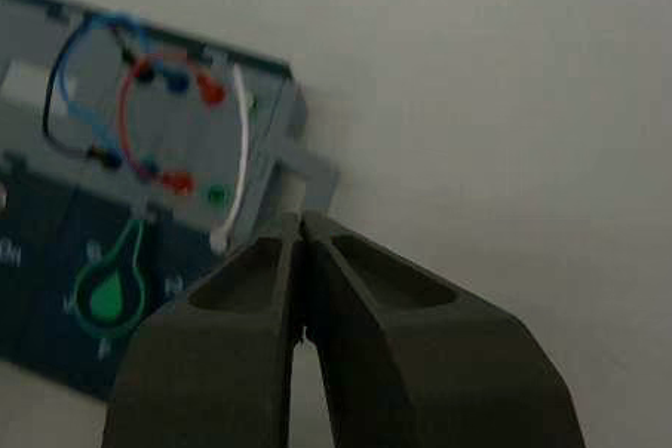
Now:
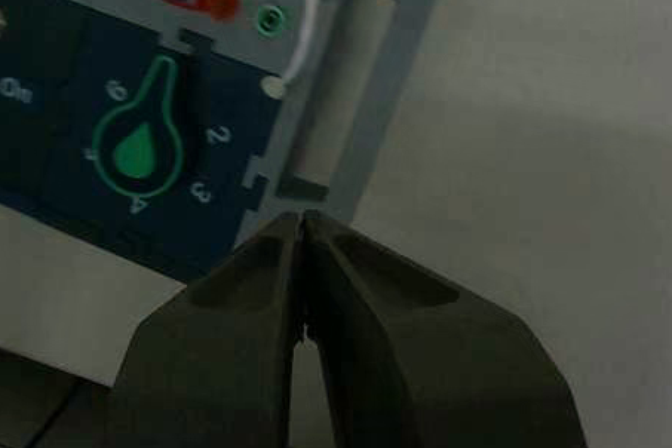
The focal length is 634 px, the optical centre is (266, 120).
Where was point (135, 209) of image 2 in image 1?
[102, 350]
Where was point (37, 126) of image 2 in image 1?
[24, 281]
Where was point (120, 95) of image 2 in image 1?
[97, 252]
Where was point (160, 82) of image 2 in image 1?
[132, 238]
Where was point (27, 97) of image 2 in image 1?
[17, 257]
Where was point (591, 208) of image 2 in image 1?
hidden
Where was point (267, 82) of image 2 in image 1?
[213, 235]
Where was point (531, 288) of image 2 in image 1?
hidden
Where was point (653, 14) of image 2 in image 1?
[499, 194]
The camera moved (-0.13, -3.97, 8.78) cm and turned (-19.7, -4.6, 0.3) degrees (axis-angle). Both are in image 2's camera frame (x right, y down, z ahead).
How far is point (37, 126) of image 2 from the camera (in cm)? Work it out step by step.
Match in image 1: (24, 281)
Lens distortion: small
With the camera's turn undone = (24, 281) rotated by (19.7, 4.6, -0.3) degrees = (87, 59)
Parallax in y = 59 - 126 = -67 px
Pixels from centre = 59 - 120 = -61 px
Depth = (focal length * move down - pixels from centre * move ahead) / parallax = (634 * (-3.97) - (-61) * 8.78) / (-67) = (-2516.98 - (-535.58)) / (-67) = -1981.4 / (-67) = 29.6 cm
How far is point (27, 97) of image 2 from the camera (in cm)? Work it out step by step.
Match in image 1: (17, 257)
Lens distortion: small
With the camera's turn undone = (17, 257) rotated by (19.7, 4.6, -0.3) degrees = (78, 37)
Parallax in y = 37 - 97 = -60 px
Pixels from centre = 37 - 120 = -83 px
Depth = (focal length * move down - pixels from centre * move ahead) / parallax = (634 * (-3.97) - (-83) * 8.78) / (-60) = (-2516.98 - (-728.74)) / (-60) = -1788.24 / (-60) = 29.8 cm
